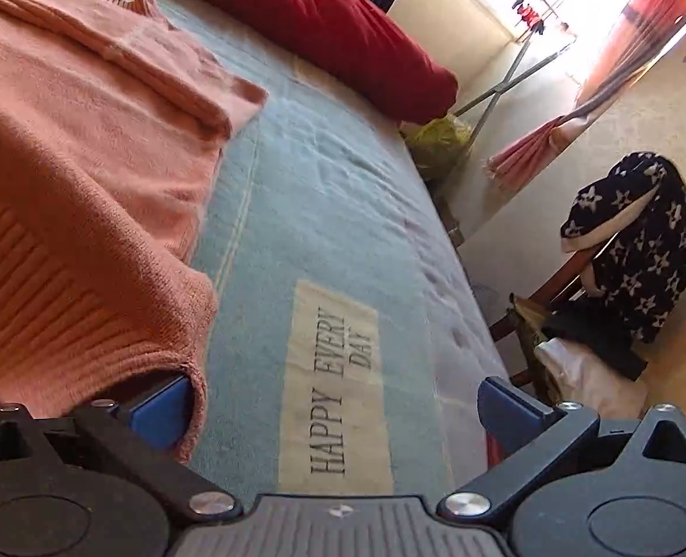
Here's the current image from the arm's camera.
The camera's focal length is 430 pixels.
The estimated depth of the spot at pixel <350, 50> from the camera is 0.741 m.
Relative to the camera, the spot at pixel <532, 267> sits at a depth of 1.578 m.
In terms of distance to the camera, between the spot at pixel <608, 380> and the spot at pixel <444, 424> the larger belongs to the spot at pixel <608, 380>.
By my estimate, the spot at pixel <174, 78> is 0.326 m from the camera.
Measured in 3D, the distance from the spot at pixel <174, 78> to the spot at pixel <350, 50> is 0.515 m.
